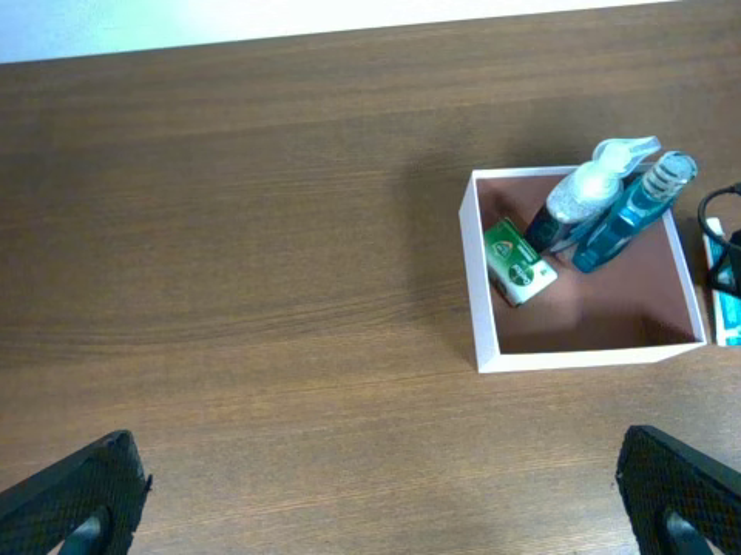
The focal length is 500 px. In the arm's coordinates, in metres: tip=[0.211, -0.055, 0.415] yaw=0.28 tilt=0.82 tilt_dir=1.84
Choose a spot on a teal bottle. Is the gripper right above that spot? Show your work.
Teal bottle: pixel (649, 198)
Where the gripper would land: (382, 466)
Gap right in the image ~ 0.231 m
Gap up in the image ~ 0.222 m
Image right, in the arm's axes = (cos(yaw), sin(yaw)) = (cos(0.28), sin(0.28)) = (0.961, 0.276)
Image up, in the arm's axes = (-sin(yaw), cos(yaw)) = (-0.276, 0.961)
Move = gap right * image right + gap up * image up = 0.231 * (0.961, 0.276) + 0.222 * (-0.276, 0.961) = (0.161, 0.277) m
New position = tip + move = (0.211, -0.055) + (0.161, 0.277) = (0.372, 0.222) m
Length of the move = sqrt(0.161**2 + 0.277**2) = 0.320 m
Lined up (within 0.02 m)? 0.320 >= 0.02, so no
